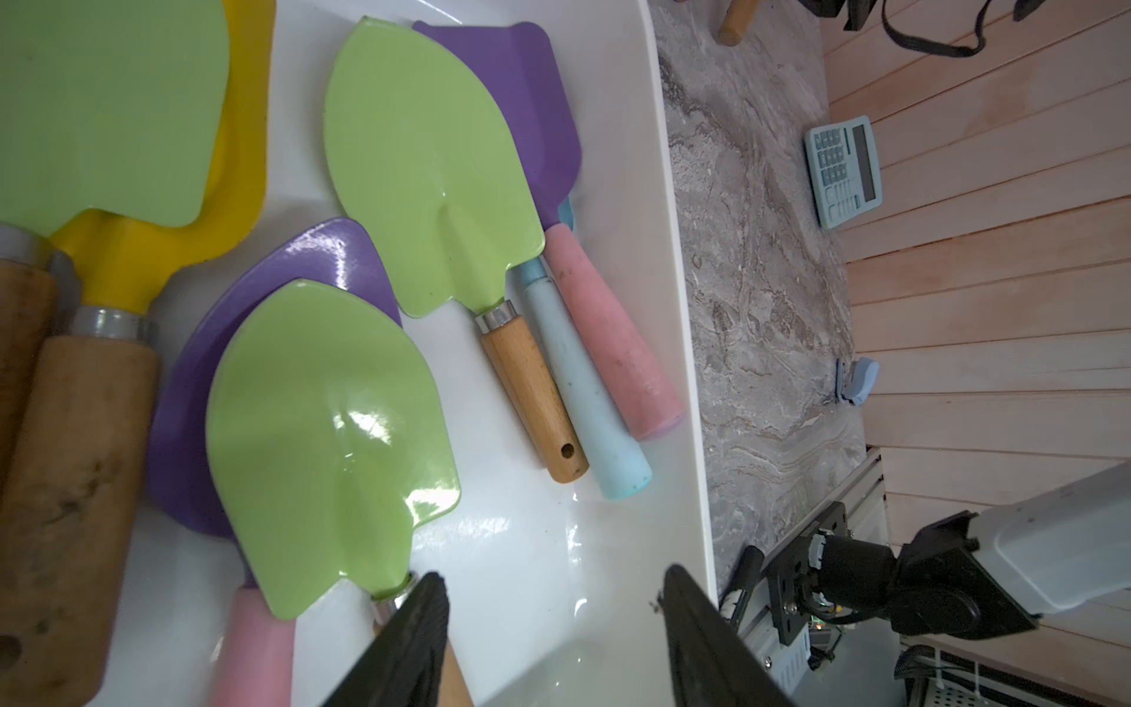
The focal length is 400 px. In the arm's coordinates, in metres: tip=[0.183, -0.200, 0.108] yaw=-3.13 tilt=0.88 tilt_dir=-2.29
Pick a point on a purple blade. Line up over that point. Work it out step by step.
Purple blade: at (183, 429)
Where the gripper would land: (432, 524)
Gap right in the image ≈ -0.074 m
Gap up in the image ≈ 0.035 m
Image right, in the arm's axes = (cos(yaw), sin(yaw)) = (cos(-3.13), sin(-3.13)) = (-1.000, -0.012)
Image up, in the arm's axes = (-sin(yaw), cos(yaw)) = (0.012, -1.000)
Move = gap right * image right + gap up * image up = -0.074 * (-1.000, -0.012) + 0.035 * (0.012, -1.000) = (0.074, -0.034) m
Target = tip + move = (0.183, -0.200) + (0.074, -0.034) = (0.257, -0.234) m
Length of the move = sqrt(0.074^2 + (-0.034)^2) = 0.081 m
Lined up before moving (within 0.02 m)? 0.081 >= 0.02, so no
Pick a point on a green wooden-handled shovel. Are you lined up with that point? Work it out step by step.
Green wooden-handled shovel: at (324, 440)
Where the gripper would land: (432, 524)
Gap right in the image ≈ -0.039 m
Gap up in the image ≈ 0.031 m
Image right, in the arm's axes = (cos(yaw), sin(yaw)) = (cos(-3.13), sin(-3.13)) = (-1.000, -0.012)
Image up, in the arm's axes = (-sin(yaw), cos(yaw)) = (0.012, -1.000)
Move = gap right * image right + gap up * image up = -0.039 * (-1.000, -0.012) + 0.031 * (0.012, -1.000) = (0.039, -0.031) m
Target = tip + move = (0.183, -0.200) + (0.039, -0.031) = (0.222, -0.231) m
Length of the move = sqrt(0.039^2 + (-0.031)^2) = 0.050 m
Lined up (within 0.02 m)? 0.050 >= 0.02, so no
